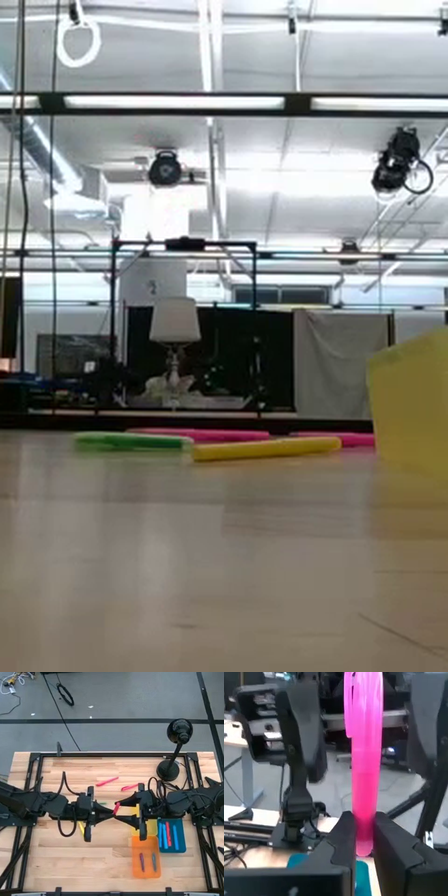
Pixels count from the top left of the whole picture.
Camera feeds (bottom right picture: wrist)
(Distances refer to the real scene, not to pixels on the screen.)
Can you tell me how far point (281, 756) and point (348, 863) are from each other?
13.9 centimetres

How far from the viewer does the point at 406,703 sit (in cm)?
16.1

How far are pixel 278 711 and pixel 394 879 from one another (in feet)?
0.408

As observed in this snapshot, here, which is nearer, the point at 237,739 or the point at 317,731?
the point at 317,731

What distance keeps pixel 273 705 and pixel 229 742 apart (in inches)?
71.32

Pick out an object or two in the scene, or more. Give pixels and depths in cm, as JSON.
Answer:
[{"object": "pink marker", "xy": [365, 748], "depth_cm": 9.0}]

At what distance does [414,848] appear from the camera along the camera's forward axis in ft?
0.225

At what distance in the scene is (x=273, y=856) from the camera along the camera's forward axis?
2.018 feet

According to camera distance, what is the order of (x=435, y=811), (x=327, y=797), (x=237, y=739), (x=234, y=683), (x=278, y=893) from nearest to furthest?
1. (x=278, y=893)
2. (x=435, y=811)
3. (x=237, y=739)
4. (x=327, y=797)
5. (x=234, y=683)

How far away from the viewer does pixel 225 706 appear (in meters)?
4.487

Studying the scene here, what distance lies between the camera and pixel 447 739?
0.155 m

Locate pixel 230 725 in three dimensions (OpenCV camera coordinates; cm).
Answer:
(-101.2, -56.8, 222.1)

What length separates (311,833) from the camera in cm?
67.7

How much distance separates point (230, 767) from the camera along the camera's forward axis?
3.216 m

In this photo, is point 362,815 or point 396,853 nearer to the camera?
point 396,853

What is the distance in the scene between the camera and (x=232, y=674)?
14.432 ft

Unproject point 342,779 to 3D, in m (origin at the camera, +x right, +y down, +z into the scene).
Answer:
(0.100, -0.073, 3.432)

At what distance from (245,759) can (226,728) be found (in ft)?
1.035
